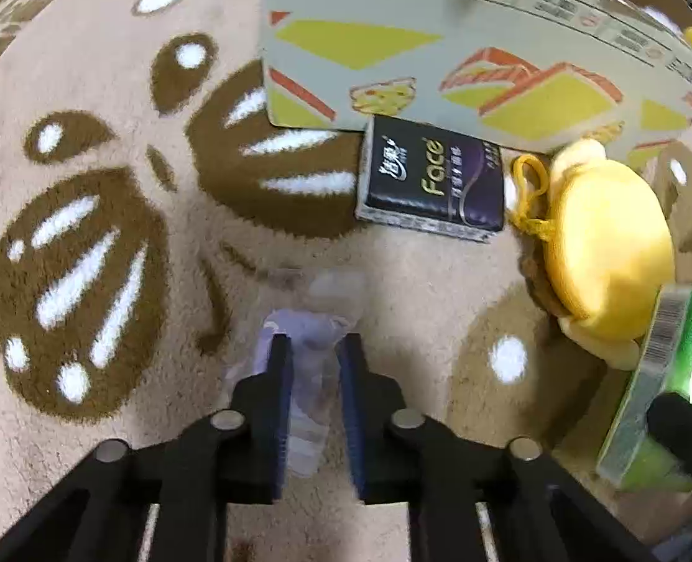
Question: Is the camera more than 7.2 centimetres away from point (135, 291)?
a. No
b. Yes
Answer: b. Yes

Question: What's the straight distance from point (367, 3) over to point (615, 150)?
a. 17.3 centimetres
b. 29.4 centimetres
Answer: a. 17.3 centimetres

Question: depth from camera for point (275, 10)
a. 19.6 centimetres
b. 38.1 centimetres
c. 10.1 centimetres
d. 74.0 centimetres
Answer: c. 10.1 centimetres

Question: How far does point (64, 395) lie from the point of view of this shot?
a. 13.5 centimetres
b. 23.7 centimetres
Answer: a. 13.5 centimetres

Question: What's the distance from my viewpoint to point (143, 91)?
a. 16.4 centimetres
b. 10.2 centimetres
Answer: a. 16.4 centimetres

